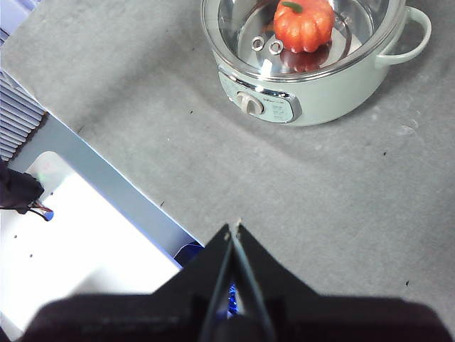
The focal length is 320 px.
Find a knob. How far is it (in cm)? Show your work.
Location: (250, 105)
Opposite edges: (237, 99), (262, 111)
Span in pixels = √((262 - 237)² + (111 - 99)²) = 28 px
Actual span ≈ 3.8 cm
Distance from the camera = focal length · actual span / span in pixels = 320 · 3.8 / 28 = 43.4 cm
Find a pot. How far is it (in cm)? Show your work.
Location: (279, 87)
Opposite edges: (217, 63), (402, 63)
Span in pixels = 402 - 217 = 185 px
Actual span ≈ 21.1 cm
Distance from the camera = focal length · actual span / span in pixels = 320 · 21.1 / 185 = 36.5 cm
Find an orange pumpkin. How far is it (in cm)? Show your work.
Location: (303, 23)
Opposite edges: (274, 26), (333, 26)
Span in pixels = 333 - 274 = 59 px
Actual span ≈ 7.6 cm
Distance from the camera = focal length · actual span / span in pixels = 320 · 7.6 / 59 = 41.2 cm
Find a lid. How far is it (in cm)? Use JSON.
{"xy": [237, 25], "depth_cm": 48.4}
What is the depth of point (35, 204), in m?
0.591
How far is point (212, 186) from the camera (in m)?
0.486
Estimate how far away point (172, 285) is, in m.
0.084
